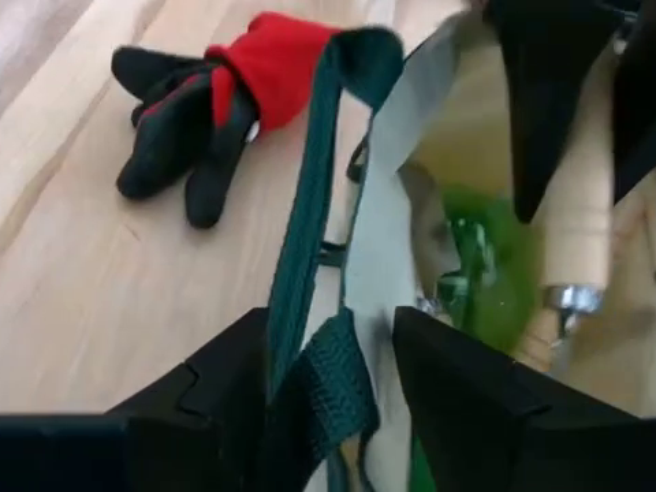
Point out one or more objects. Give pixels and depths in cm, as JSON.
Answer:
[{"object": "dark green loop handle", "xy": [306, 260], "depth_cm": 12.1}]

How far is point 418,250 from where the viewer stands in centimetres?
18.6

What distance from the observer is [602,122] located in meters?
0.143

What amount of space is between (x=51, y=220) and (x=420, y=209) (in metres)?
0.193

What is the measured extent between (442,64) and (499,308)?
0.326 feet

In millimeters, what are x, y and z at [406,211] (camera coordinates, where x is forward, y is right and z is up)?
(129, 22, 10)

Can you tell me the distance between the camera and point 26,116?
25.6 cm

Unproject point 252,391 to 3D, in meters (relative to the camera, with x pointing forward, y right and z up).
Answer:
(0.079, -0.014, -0.026)

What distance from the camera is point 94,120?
268 millimetres

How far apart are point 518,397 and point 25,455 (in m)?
0.060

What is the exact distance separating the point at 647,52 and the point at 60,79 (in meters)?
0.308

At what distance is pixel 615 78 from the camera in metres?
0.149

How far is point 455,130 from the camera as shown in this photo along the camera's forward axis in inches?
7.16

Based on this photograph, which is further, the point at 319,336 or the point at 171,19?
the point at 171,19

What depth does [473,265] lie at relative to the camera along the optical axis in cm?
19.2

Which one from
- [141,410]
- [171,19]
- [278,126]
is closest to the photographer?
[141,410]

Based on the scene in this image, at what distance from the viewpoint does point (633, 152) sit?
5.51 inches
